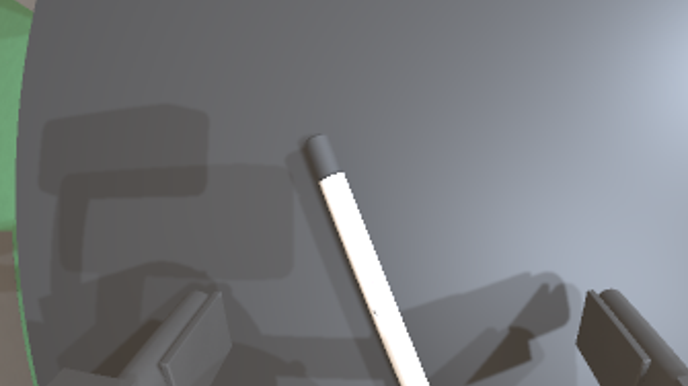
- What's the distance from the claw tips to the point at (417, 46), in inches? No need to be exact.
- 4 inches
- Tell me if the tool tip is pointed at the point at (602, 118) with no more than 1.9 inches of miss. (yes/no)
- no
- Is the point at (140, 11) positioned to the left or right of the gripper in this frame?
- left
- How far off is the point at (140, 11) from whoever took this picture, in inches? No need to be exact.
- 6 inches
